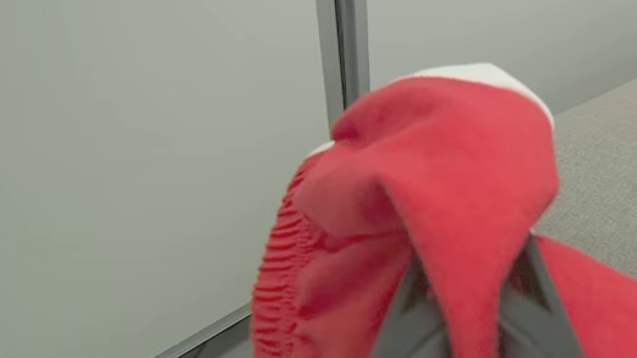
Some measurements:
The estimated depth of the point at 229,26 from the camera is 0.680 metres.
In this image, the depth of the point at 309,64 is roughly 0.755 metres.
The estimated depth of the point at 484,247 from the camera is 0.077 metres.
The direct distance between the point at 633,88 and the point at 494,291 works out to 0.726 metres.
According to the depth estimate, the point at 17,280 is 0.658 metres from the camera.
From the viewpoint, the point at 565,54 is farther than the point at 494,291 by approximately 0.957 metres.
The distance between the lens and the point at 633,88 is 0.685 metres.
